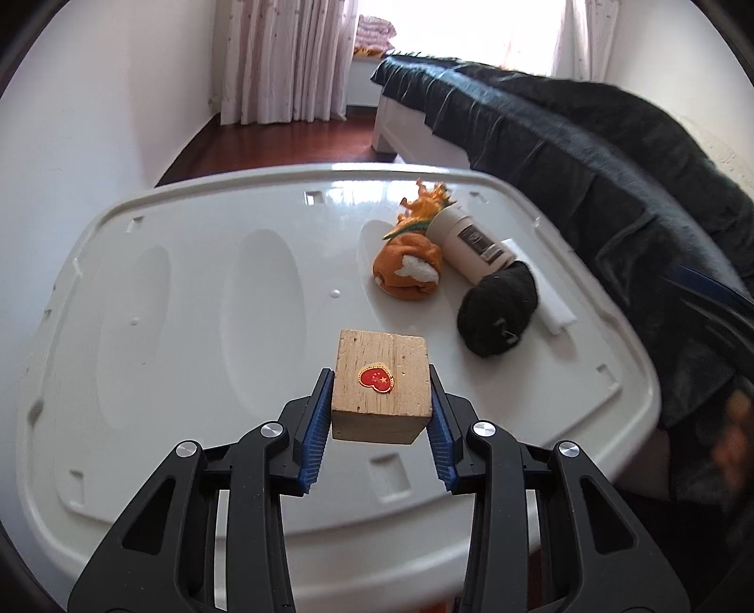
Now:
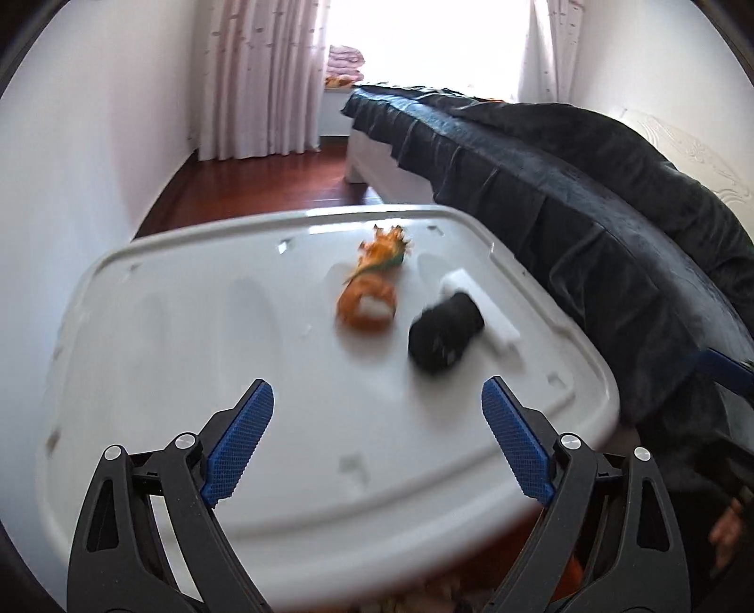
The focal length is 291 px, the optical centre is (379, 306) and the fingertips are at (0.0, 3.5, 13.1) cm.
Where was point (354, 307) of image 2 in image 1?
[394, 269]
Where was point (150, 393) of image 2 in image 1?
[144, 358]
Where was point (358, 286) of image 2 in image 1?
[400, 245]
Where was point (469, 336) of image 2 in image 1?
[530, 313]
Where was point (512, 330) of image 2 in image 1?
[566, 311]
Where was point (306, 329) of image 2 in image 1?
[334, 291]
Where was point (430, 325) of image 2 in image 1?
[492, 297]
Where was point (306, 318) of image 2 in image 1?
[334, 278]
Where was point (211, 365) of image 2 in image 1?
[218, 328]
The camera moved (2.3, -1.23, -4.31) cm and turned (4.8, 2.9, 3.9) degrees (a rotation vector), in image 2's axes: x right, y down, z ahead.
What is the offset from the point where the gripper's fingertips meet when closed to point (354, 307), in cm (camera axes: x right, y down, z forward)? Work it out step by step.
Same point in image 1: (394, 269)
Lens distortion: small
Without the rotation = (394, 269) rotated by (-4.8, -2.9, -3.9) degrees = (378, 293)
Shift in x = 378 − 354 = 24 px
Pixels from centre = 378 − 379 = -1 px
Depth = (focal length × move right − pixels from centre × move ahead) / shift = (291 × 2.3 − (-1) × (-4.31)) / 24 = (669.3 − 4.31) / 24 = 664.99 / 24 = 27.7 cm
Right of the camera = (x − centre x) × depth / focal length = (354 − 379) × 27.7 / 291 = -2.4 cm
Down from the camera = (y − centre y) × depth / focal length = (307 − 306) × 27.7 / 291 = 0.1 cm
From the fingertips = (right, down, depth) − fingertips = (-2.4, 0.1, 27.7) − (0.0, 3.5, 13.1) = (-2.4, -3.4, 14.6) cm
If I closed now, would that point be between the fingertips? no
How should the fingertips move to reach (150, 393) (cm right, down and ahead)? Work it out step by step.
Same point in image 1: (144, 358)
Lens distortion: too large to triangulate
Estimated depth ≈ 18.6 cm
Right of the camera ≈ -20.1 cm
Down from the camera ≈ 7.6 cm
From the fingertips = (right, down, depth) − fingertips = (-20.1, 7.6, 18.6) − (0.0, 3.5, 13.1) = (-20.1, 4.1, 5.5) cm
If I closed now, would that point be between the fingertips? no
